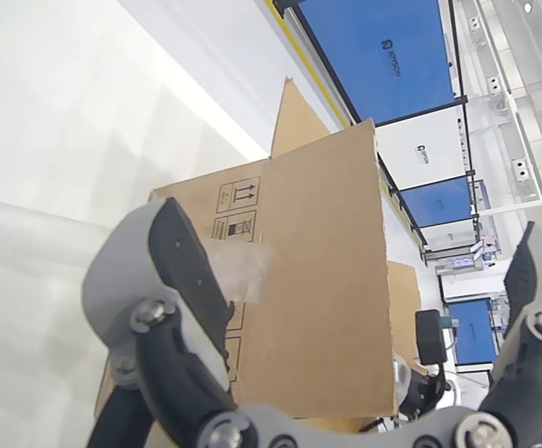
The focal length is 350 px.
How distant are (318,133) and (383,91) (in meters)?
2.767

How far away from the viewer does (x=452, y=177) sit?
3809 mm

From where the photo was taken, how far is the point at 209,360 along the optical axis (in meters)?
0.092

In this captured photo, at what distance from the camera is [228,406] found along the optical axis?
77 millimetres

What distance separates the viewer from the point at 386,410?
8.11 inches

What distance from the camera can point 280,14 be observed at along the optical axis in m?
2.324

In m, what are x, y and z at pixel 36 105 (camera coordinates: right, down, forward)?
(-0.209, -0.107, 0.353)

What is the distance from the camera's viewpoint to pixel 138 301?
0.093 m

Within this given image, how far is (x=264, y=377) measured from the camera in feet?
0.919

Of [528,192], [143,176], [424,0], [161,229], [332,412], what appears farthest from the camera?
[528,192]

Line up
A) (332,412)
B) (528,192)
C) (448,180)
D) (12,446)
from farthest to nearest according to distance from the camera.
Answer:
(528,192)
(448,180)
(12,446)
(332,412)

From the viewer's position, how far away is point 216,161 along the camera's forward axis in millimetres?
551

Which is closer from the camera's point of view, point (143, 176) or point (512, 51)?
point (143, 176)

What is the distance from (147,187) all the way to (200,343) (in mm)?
378

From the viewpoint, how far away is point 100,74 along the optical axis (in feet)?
1.351

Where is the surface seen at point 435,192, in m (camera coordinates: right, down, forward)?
(2.075, -0.391, 4.083)

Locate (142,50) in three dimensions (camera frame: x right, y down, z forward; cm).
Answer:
(-16.0, -21.8, 46.5)

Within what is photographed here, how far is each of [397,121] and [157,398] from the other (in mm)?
3482

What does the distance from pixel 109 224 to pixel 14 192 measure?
0.085 meters

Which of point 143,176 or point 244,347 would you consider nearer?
point 244,347

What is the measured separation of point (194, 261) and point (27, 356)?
0.896 ft

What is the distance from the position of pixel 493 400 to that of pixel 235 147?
57.1 cm

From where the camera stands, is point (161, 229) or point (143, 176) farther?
point (143, 176)
